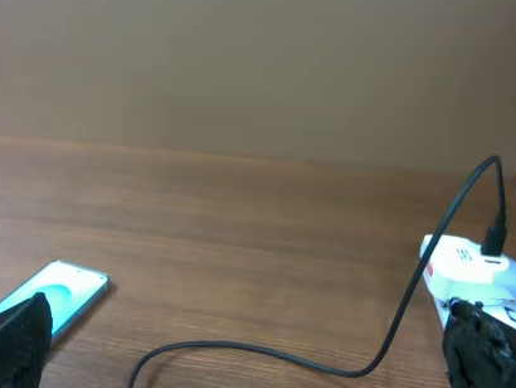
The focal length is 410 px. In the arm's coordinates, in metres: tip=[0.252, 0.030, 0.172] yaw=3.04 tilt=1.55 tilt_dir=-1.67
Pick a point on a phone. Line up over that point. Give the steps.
Phone: at (72, 285)
Where the gripper would land: below the picture
Error right in the picture ≈ -0.151 m
Error up in the picture ≈ 0.208 m
Picture right, in the arm's axes = (cos(yaw), sin(yaw)) = (cos(3.04), sin(3.04)) = (-0.995, 0.101)
Picture up, in the arm's axes = (-sin(yaw), cos(yaw)) = (-0.101, -0.995)
Move = error right * picture right + error up * picture up = -0.151 * (-0.995, 0.101) + 0.208 * (-0.101, -0.995) = (0.129, -0.222) m
Goal = tip + move = (0.252, 0.030) + (0.129, -0.222) = (0.381, -0.192) m
Length of the move = sqrt(0.129^2 + (-0.222)^2) = 0.257 m
Lined up already (within 0.02 m)? 0.257 >= 0.02, so no
